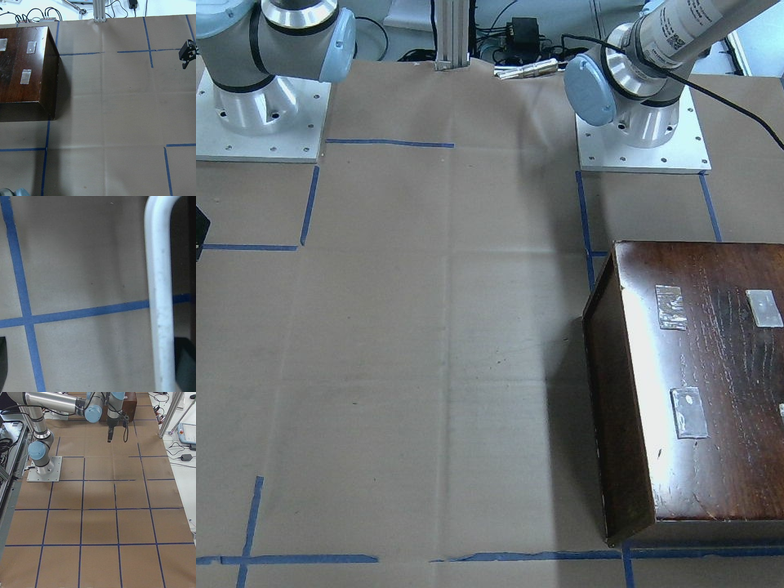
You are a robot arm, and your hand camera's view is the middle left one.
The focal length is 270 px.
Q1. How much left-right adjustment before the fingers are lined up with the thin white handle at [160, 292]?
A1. Right: 3.7cm.

